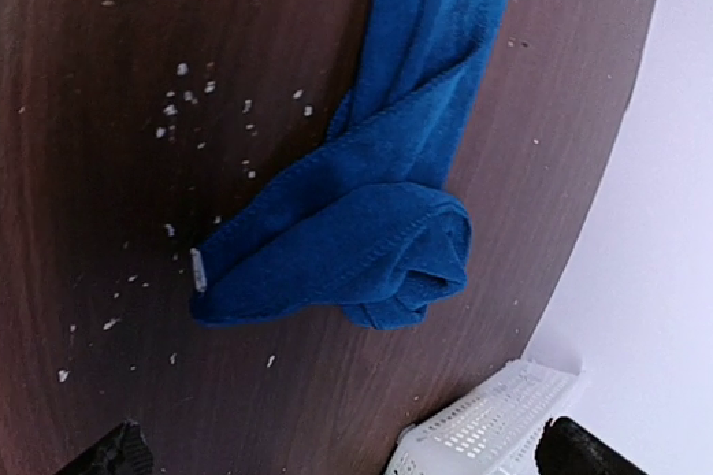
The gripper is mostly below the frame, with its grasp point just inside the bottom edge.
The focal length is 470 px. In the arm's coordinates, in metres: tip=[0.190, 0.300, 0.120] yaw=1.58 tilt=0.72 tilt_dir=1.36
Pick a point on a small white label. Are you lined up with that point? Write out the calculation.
Small white label: pixel (200, 281)
Going straight down, the gripper lands at: (148, 233)
Offset right in the picture ≈ 0.009 m
Offset up in the picture ≈ -0.011 m
Picture right, in the arm's axes = (cos(yaw), sin(yaw)) = (cos(1.58), sin(1.58)) = (-0.009, 1.000)
Picture up, in the arm's axes = (-sin(yaw), cos(yaw)) = (-1.000, -0.009)
Move = offset right · picture right + offset up · picture up = 0.009 · (-0.009, 1.000) + (-0.011) · (-1.000, -0.009) = (0.011, 0.009) m
Goal = tip + move = (0.190, 0.300) + (0.011, 0.009) = (0.201, 0.309) m
Distance to move = √(0.011² + 0.009²) = 0.014 m
Lined up (within 0.02 m)? 0.014 < 0.02, so yes
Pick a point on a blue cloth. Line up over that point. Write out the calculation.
Blue cloth: pixel (357, 230)
Going straight down, the gripper lands at: (148, 233)
Offset right in the picture ≈ 0.076 m
Offset up in the picture ≈ -0.016 m
Picture right, in the arm's axes = (cos(yaw), sin(yaw)) = (cos(1.58), sin(1.58)) = (-0.009, 1.000)
Picture up, in the arm's axes = (-sin(yaw), cos(yaw)) = (-1.000, -0.009)
Move = offset right · picture right + offset up · picture up = 0.076 · (-0.009, 1.000) + (-0.016) · (-1.000, -0.009) = (0.015, 0.076) m
Goal = tip + move = (0.190, 0.300) + (0.015, 0.076) = (0.205, 0.376) m
Distance to move = √(0.015² + 0.076²) = 0.077 m
Lined up to begin with (within 0.02 m)? 0.077 ≥ 0.02, so no
